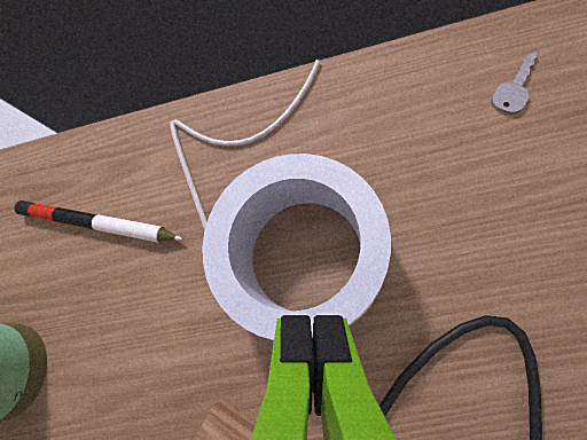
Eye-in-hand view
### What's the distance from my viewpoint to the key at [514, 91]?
From where the picture was taken, the key at [514, 91] is about 9.9 inches away.

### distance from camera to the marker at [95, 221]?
Seen from the camera, the marker at [95, 221] lies at a depth of 10.9 inches.

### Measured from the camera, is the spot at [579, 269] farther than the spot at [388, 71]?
no

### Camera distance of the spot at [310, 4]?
The camera sees the spot at [310, 4] at a depth of 26.2 inches.

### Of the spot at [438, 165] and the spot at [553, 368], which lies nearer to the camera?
Of the spot at [553, 368] and the spot at [438, 165], the one nearer the lens is the spot at [553, 368].

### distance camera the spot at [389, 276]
The spot at [389, 276] has a depth from the camera of 9.4 inches.

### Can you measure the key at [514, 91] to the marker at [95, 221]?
The distance separating the key at [514, 91] and the marker at [95, 221] is roughly 12.4 inches.

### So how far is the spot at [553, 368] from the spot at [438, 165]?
Straight-line distance, the spot at [553, 368] to the spot at [438, 165]: 5.4 inches.

